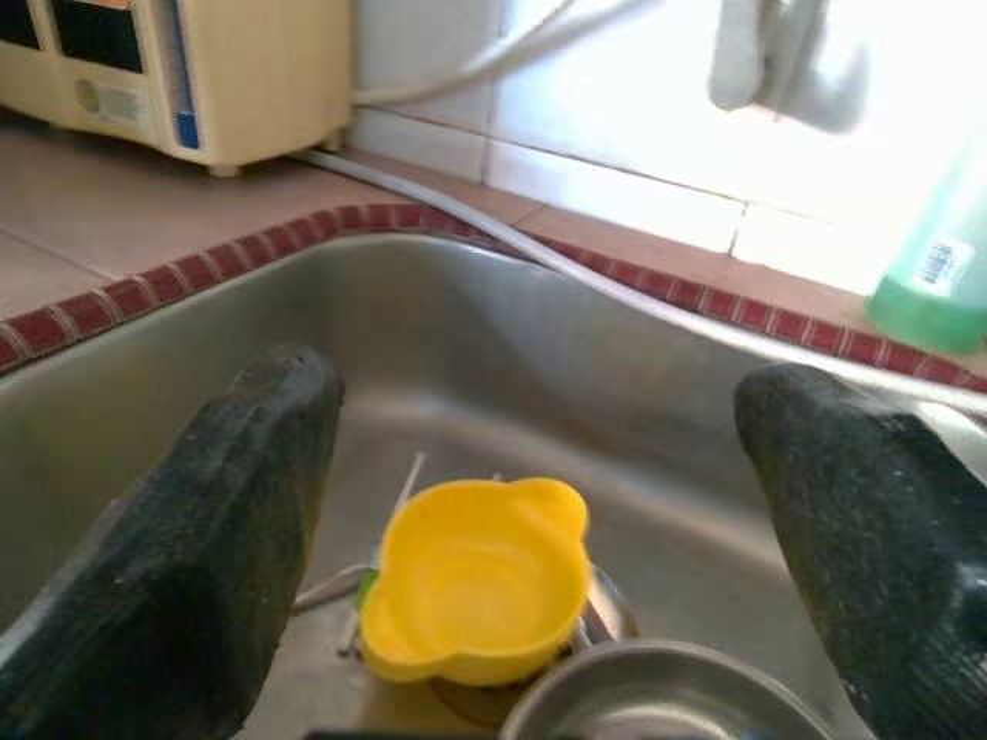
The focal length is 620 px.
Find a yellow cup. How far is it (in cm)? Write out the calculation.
Pixel: (474, 594)
Opposite edges: (367, 586), (592, 580)
Size in pixels = √((592 - 367)² + (586 - 580)²) = 225 px
Physical size ≈ 11.0 cm
Distance = focal length · physical size / size in pixels = 620 · 11.0 / 225 = 30.3 cm
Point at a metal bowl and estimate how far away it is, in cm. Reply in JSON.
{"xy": [663, 694], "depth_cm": 29.3}
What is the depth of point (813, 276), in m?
0.39
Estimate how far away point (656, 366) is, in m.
0.36
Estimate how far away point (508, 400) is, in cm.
42.6
